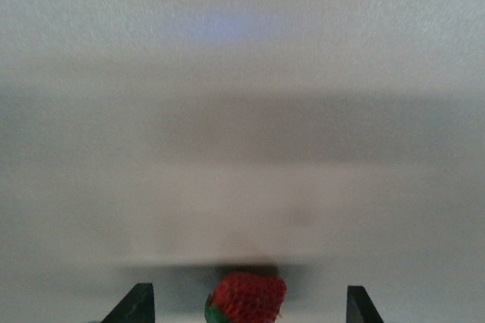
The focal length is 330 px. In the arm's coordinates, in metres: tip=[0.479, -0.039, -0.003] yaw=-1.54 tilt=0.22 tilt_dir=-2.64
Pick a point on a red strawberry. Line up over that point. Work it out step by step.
Red strawberry: at (243, 305)
Going straight down, the gripper lands at: (253, 292)
Error right in the picture ≈ -0.005 m
Error up in the picture ≈ 0.004 m
Picture right, in the arm's axes = (cos(yaw), sin(yaw)) = (cos(-1.54), sin(-1.54)) = (0.031, -1.000)
Picture up, in the arm's axes = (-sin(yaw), cos(yaw)) = (1.000, 0.031)
Move = error right · picture right + error up · picture up = -0.005 · (0.031, -1.000) + 0.004 · (1.000, 0.031) = (0.004, 0.005) m
Target = tip + move = (0.479, -0.039) + (0.004, 0.005) = (0.483, -0.034) m
Length of the move = √(0.004² + 0.005²) = 0.006 m
Lined up to begin with (within 0.02 m)? 0.006 < 0.02, so yes
